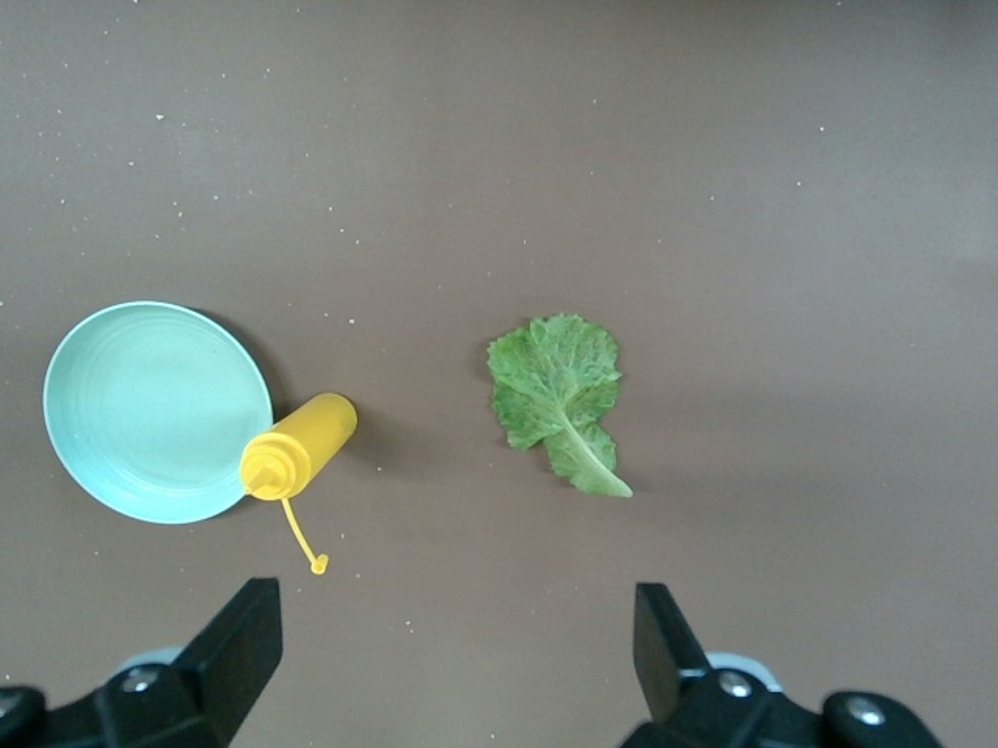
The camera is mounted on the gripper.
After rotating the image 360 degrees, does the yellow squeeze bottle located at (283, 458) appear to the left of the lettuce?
Yes
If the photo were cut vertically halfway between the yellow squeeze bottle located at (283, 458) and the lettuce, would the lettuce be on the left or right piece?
Right
